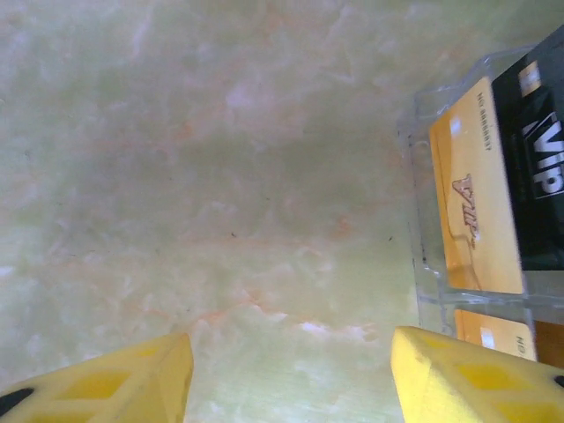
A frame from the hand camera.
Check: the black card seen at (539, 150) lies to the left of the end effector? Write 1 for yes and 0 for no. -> 0
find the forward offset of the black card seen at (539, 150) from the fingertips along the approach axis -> Looks like 2.2 in.
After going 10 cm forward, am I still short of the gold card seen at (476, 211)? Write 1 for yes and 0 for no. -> 0
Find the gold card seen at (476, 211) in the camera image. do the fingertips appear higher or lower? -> The fingertips are lower in the camera image.
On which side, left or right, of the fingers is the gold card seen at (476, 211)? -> Right, as far as I can tell.
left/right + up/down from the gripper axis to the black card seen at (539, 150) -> The gripper should go 3.7 in right and 1.6 in up.
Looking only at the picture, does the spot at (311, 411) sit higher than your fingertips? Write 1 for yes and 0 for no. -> 0.
